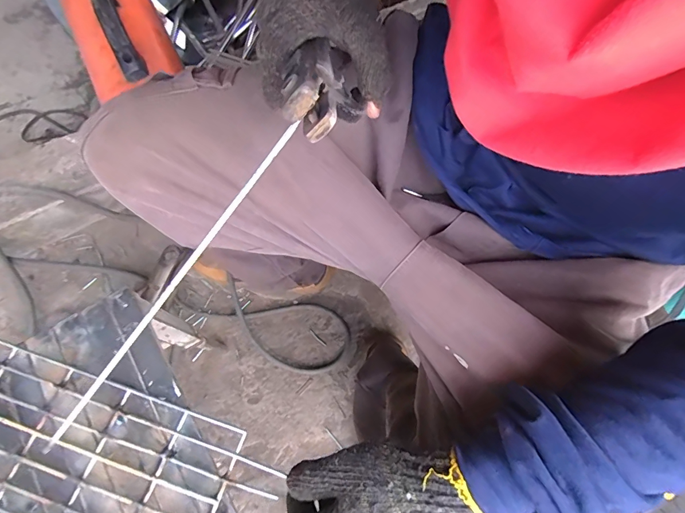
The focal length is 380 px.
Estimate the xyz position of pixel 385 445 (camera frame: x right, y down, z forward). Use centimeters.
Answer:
(3.0, 13.2, 26.8)

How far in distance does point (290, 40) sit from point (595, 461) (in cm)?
31.5

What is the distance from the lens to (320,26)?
27.5 cm

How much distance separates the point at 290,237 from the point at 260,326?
449 mm

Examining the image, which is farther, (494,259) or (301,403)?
(301,403)

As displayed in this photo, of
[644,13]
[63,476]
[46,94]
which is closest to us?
[644,13]

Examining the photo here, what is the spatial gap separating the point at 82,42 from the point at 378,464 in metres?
0.714

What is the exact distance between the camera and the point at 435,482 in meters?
0.235

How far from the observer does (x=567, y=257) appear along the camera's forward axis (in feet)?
1.134

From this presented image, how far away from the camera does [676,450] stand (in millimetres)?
197

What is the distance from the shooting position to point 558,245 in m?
0.337

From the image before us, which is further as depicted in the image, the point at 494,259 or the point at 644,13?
the point at 494,259

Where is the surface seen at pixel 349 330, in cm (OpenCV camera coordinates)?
(1.4, 14.5, 75.6)

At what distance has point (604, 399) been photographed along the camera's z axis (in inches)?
8.70

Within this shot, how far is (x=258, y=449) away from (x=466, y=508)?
54.1 cm

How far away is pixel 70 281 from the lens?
0.769 m

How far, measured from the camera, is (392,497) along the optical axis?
0.244 m

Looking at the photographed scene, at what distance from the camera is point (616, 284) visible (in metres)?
0.332

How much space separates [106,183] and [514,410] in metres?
0.366

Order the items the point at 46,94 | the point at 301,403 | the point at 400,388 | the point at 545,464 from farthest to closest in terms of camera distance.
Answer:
1. the point at 46,94
2. the point at 301,403
3. the point at 400,388
4. the point at 545,464

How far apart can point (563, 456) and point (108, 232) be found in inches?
34.34

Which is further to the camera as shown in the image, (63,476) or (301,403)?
(301,403)

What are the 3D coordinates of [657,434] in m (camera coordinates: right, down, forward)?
(0.165, 0.093, 0.201)
